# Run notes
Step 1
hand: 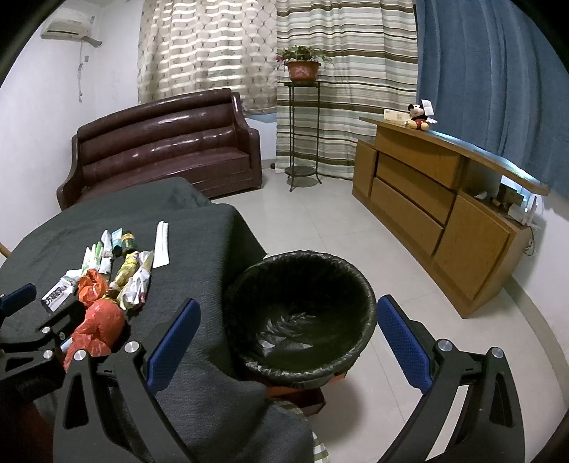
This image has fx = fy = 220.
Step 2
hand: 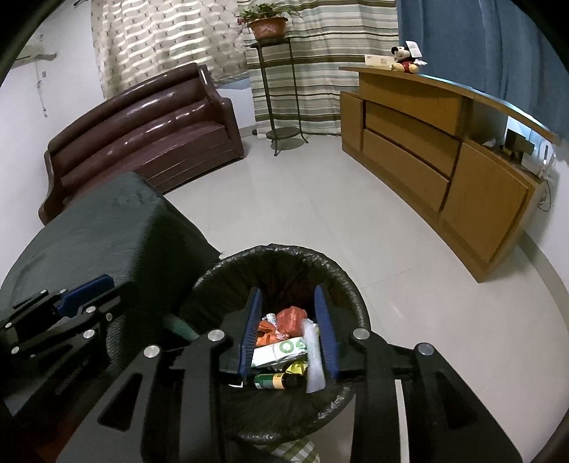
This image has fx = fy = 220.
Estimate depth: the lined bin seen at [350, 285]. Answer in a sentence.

Measured from the camera, the lined bin seen at [350, 285] is 216 mm away.

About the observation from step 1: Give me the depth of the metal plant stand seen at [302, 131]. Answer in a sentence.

The metal plant stand seen at [302, 131] is at a depth of 1819 mm.

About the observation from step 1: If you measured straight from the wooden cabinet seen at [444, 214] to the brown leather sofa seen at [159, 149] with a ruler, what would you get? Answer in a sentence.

The wooden cabinet seen at [444, 214] and the brown leather sofa seen at [159, 149] are 2120 mm apart.

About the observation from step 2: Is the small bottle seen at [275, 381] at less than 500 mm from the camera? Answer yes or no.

Yes

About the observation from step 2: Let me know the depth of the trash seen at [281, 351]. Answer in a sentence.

Along the camera's viewing axis, the trash seen at [281, 351] is 242 mm out.

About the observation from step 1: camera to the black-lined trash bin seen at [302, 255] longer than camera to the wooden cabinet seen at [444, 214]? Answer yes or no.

No

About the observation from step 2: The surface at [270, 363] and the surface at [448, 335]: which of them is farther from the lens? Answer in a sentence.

Of the surface at [270, 363] and the surface at [448, 335], the more remote from the camera is the surface at [448, 335].

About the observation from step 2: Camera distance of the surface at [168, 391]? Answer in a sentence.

The surface at [168, 391] sits 52 mm from the camera.

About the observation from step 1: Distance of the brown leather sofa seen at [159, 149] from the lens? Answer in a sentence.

The camera sees the brown leather sofa seen at [159, 149] at a depth of 1581 mm.

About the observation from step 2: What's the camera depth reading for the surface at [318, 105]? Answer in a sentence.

In camera coordinates, the surface at [318, 105] has a depth of 1554 mm.

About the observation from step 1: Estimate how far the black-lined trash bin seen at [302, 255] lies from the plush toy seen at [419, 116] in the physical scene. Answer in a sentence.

The real-world distance between the plush toy seen at [419, 116] and the black-lined trash bin seen at [302, 255] is approximately 1163 mm.

